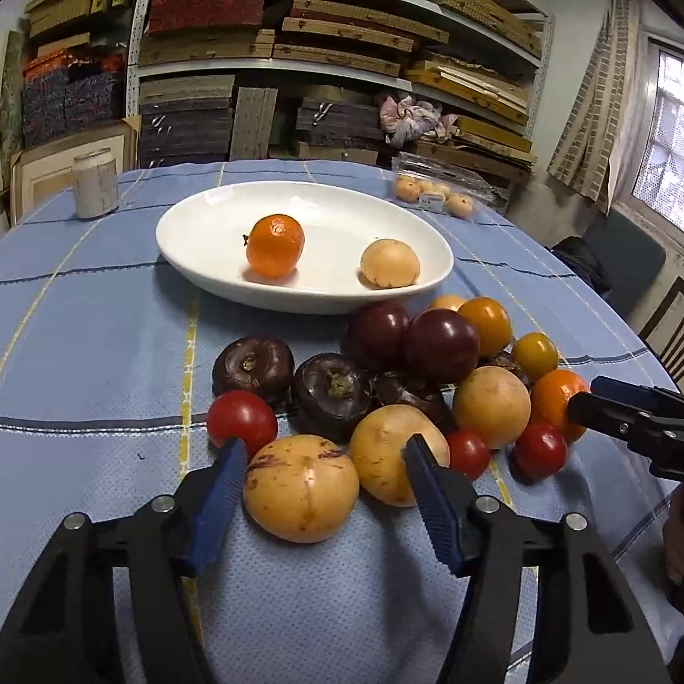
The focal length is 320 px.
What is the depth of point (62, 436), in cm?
12.6
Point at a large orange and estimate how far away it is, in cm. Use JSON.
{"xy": [273, 243], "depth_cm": 20.5}
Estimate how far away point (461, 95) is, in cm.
99.5
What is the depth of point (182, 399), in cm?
15.9
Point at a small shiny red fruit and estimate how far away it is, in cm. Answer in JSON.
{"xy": [239, 414], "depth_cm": 12.4}
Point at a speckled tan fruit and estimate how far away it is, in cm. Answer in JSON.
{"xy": [300, 485], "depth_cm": 10.2}
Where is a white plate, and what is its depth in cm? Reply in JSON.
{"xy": [200, 233], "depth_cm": 27.1}
